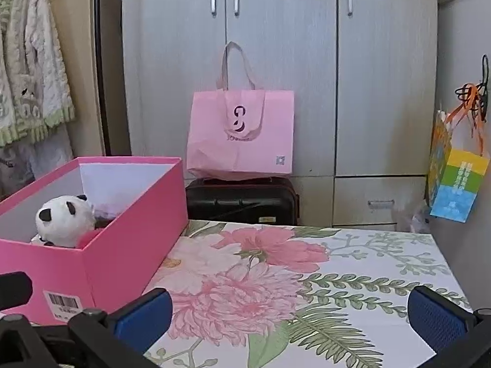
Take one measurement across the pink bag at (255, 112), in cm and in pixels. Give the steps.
Real size ≈ 31.0 cm
Opposite edges: (191, 108), (294, 115)
Apparent size = √((294 − 191)² + (115 − 108)²) = 103 px
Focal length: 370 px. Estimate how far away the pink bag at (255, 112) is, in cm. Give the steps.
Depth = focal length × real size ÷ apparent size = 370 × 31.0 ÷ 103 = 111.4 cm
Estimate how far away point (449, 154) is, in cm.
79.4
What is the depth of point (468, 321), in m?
0.089
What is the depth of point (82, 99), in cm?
118.2
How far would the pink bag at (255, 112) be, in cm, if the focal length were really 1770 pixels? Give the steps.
Depth = focal length × real size ÷ apparent size = 1770 × 31.0 ÷ 103 = 532.7 cm
